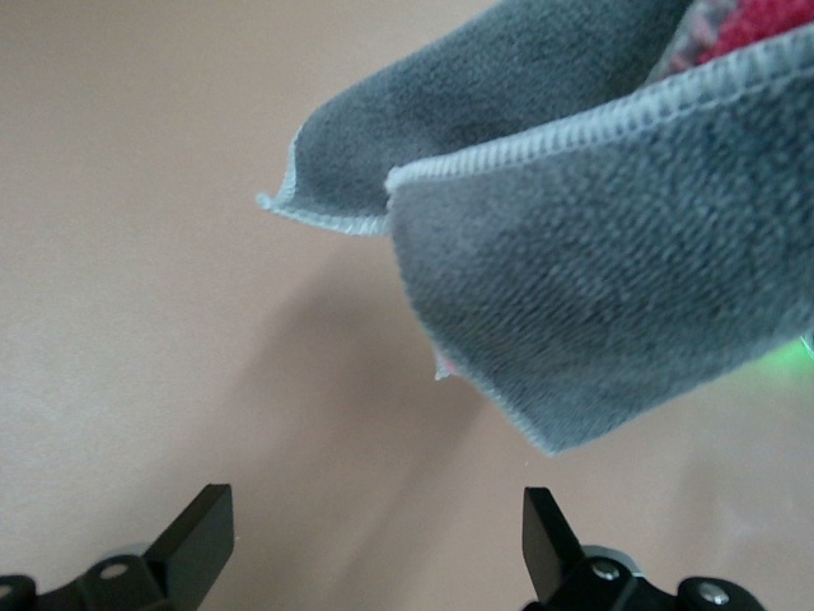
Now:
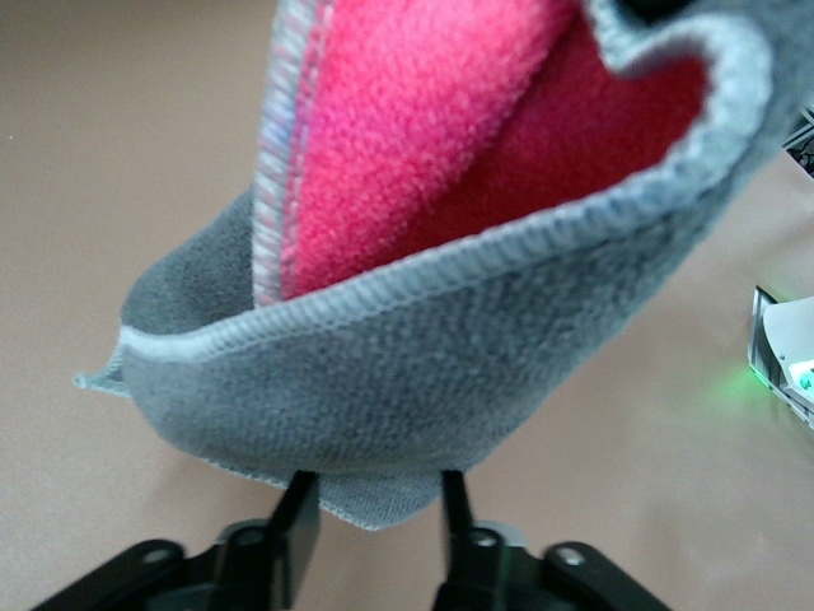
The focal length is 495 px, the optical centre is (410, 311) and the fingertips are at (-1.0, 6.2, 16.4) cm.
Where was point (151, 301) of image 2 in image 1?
[360, 117]
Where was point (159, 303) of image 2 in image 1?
[372, 119]
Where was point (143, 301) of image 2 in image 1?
[346, 118]
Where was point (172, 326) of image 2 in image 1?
[385, 146]
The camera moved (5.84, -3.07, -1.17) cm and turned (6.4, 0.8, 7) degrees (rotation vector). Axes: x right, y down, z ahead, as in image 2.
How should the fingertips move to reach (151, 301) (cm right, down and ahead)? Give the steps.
In image 1: (360, 117)
Lens distortion: small
Without the rotation = (360, 117) rotated by (-6.4, -0.8, -7) degrees = (336, 186)
Disparity in x = 336 - 151 = 185 px
Pixels from centre = 336 - 410 = -74 px
Depth = (focal length * move right - pixels from centre * move ahead) / disparity = (495 * 5.84 - (-74) * (-1.17)) / 185 = (2890.8 - 86.58) / 185 = 2804.22 / 185 = 15.2 cm
Right of the camera = (x - centre x) * depth / focal length = (151 - 410) * 15.2 / 495 = -8.0 cm
Down from the camera = (y - centre y) * depth / focal length = (301 - 311) * 15.2 / 495 = -0.3 cm
From the fingertips = (right, down, depth) - fingertips = (-8.0, -0.3, 15.2) - (-1.0, 6.2, 16.4) = (-7.0, -6.5, -1.2) cm
Is that point where the fingertips would close? no
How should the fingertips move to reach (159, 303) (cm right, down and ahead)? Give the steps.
In image 1: (372, 119)
Lens distortion: small
Without the rotation = (372, 119) rotated by (-6.4, -0.8, -7) degrees = (347, 186)
Disparity in x = 347 - 159 = 188 px
Pixels from centre = 347 - 410 = -63 px
Depth = (focal length * move right - pixels from centre * move ahead) / disparity = (495 * 5.84 - (-63) * (-1.17)) / 188 = (2890.8 - 73.71) / 188 = 2817.09 / 188 = 15.0 cm
Right of the camera = (x - centre x) * depth / focal length = (159 - 410) * 15.0 / 495 = -7.6 cm
Down from the camera = (y - centre y) * depth / focal length = (303 - 311) * 15.0 / 495 = -0.2 cm
From the fingertips = (right, down, depth) - fingertips = (-7.6, -0.2, 15.0) - (-1.0, 6.2, 16.4) = (-6.6, -6.4, -1.4) cm
Is that point where the fingertips would close? no
